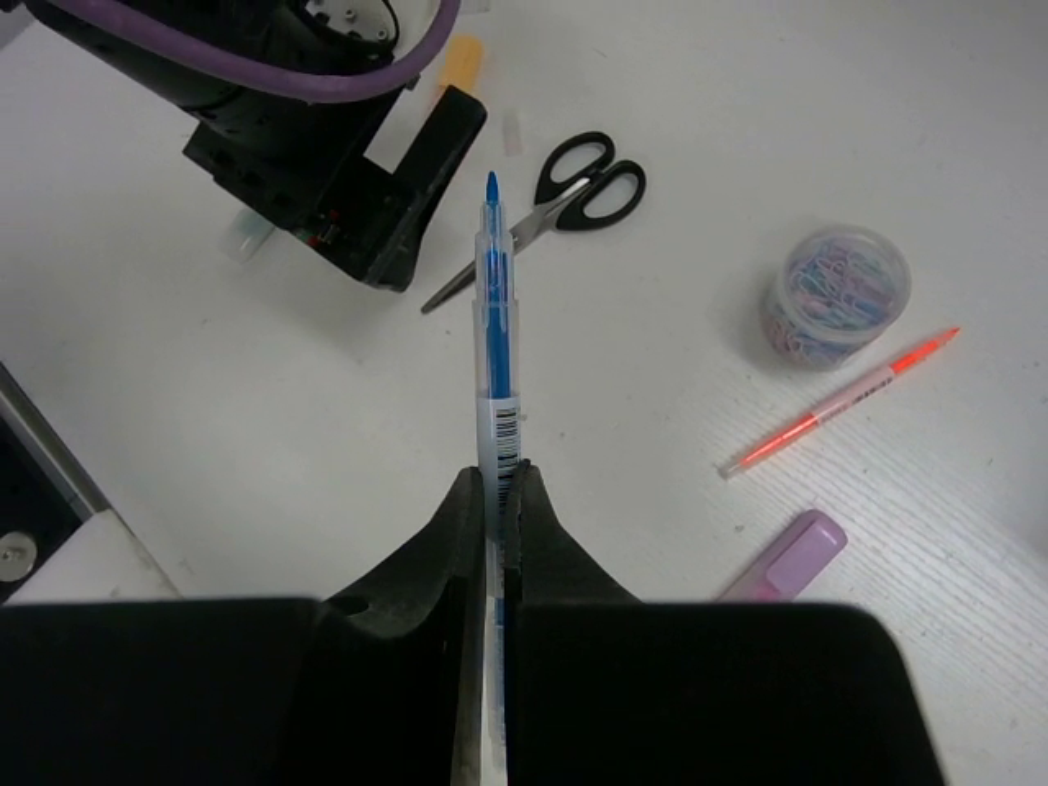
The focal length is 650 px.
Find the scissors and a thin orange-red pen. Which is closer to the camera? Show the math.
Scissors: at (565, 192), depth ≈ 39.5 cm
Thin orange-red pen: at (837, 403), depth ≈ 33.8 cm
Comparison: 33.8 < 39.5
Closer: thin orange-red pen
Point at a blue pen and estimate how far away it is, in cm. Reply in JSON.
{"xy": [496, 311], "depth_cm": 13.4}
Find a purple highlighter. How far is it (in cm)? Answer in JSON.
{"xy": [788, 554], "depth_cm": 31.2}
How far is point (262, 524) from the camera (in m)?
0.37
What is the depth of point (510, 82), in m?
0.43
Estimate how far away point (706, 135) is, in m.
0.40
